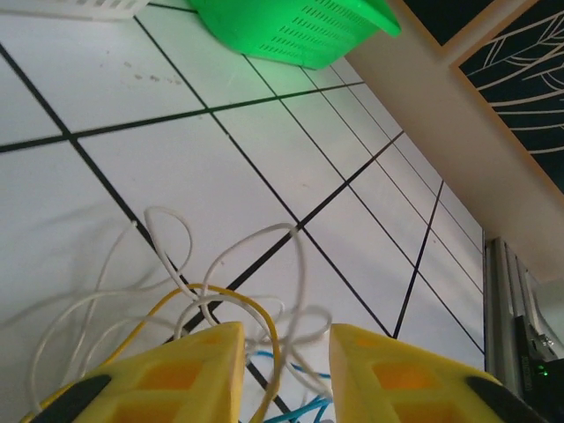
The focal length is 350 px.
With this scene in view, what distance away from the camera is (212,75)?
0.866 ft

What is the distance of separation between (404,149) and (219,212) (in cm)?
38.6

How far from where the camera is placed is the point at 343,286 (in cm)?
23.0

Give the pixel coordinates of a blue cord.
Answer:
[300, 410]

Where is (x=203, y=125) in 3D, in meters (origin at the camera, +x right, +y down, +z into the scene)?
(-0.050, -0.057, 0.224)

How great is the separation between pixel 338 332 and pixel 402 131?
52.0cm

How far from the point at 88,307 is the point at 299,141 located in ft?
0.71

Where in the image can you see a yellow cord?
(258, 310)

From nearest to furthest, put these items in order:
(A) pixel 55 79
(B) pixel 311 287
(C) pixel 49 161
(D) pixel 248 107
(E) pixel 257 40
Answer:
(C) pixel 49 161 < (A) pixel 55 79 < (B) pixel 311 287 < (D) pixel 248 107 < (E) pixel 257 40

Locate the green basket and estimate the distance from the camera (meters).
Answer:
(292,30), 0.296 meters

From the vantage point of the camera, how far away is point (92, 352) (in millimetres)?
118

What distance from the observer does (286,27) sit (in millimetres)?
289

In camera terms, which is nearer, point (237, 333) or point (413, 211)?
point (237, 333)

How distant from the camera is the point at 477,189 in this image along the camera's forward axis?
59.7 centimetres

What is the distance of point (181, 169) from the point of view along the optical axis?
0.19 m

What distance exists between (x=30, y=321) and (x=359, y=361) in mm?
105

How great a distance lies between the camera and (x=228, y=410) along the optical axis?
0.07 meters

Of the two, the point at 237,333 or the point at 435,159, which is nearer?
the point at 237,333

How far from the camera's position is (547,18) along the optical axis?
483 mm

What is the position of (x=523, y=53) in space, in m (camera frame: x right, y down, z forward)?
(0.357, -0.236, 0.508)
